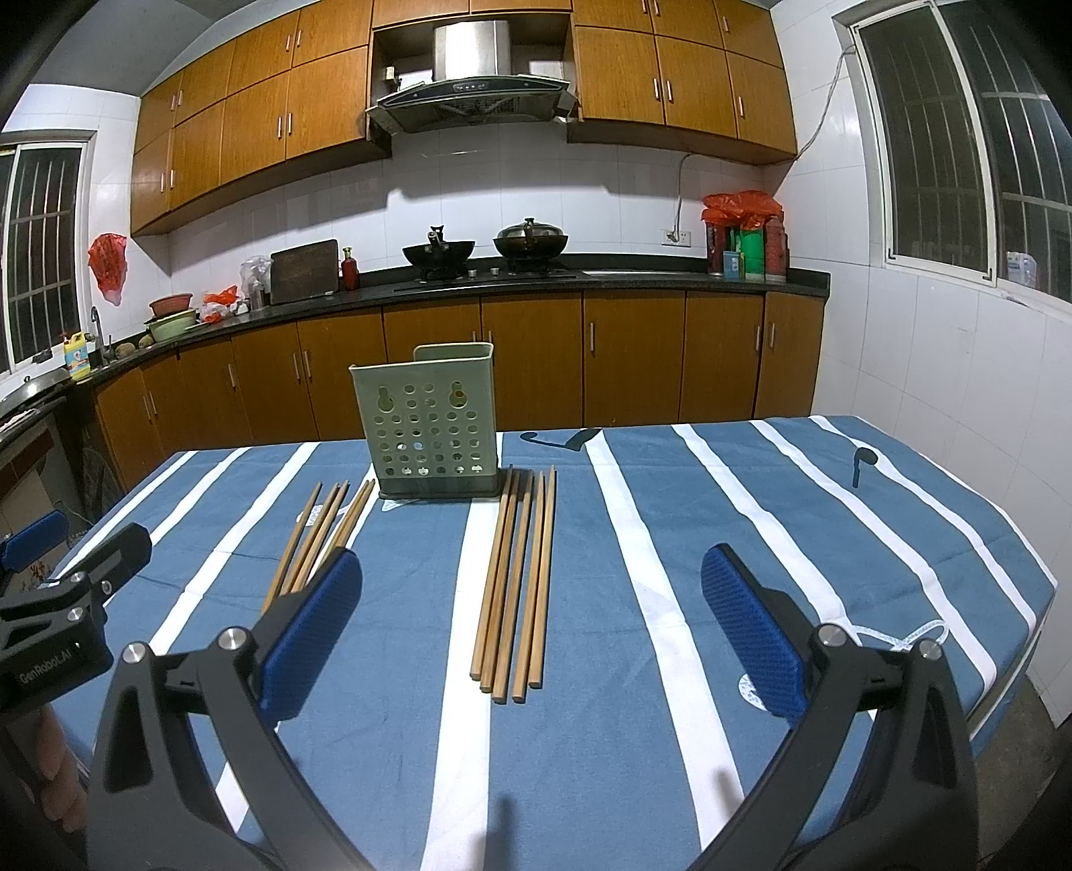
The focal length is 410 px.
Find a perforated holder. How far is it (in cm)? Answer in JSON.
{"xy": [429, 409], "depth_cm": 36.8}
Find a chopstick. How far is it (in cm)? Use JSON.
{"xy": [526, 503], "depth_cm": 38.4}
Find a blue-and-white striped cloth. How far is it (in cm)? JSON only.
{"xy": [620, 766], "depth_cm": 16.0}
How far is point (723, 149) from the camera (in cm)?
154.0
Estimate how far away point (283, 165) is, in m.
1.332
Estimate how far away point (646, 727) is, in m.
0.180
